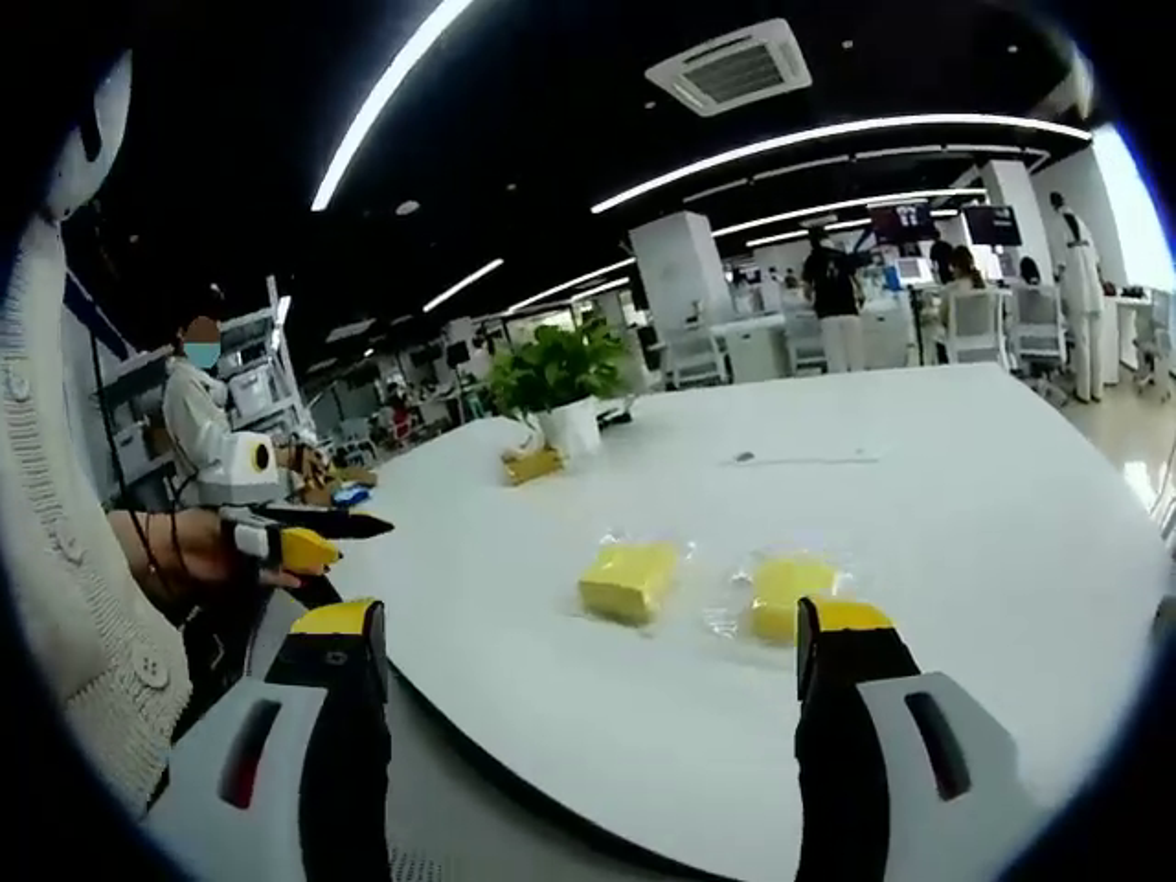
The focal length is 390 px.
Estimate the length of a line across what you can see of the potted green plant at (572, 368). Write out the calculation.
True size ≈ 29.3 cm
Opposite edges: (535, 420), (604, 325)
Apparent size = √((604 - 535)² + (420 - 325)²) = 117 px
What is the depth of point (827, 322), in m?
2.402
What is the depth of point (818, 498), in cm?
45.8
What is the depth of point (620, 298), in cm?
550.4
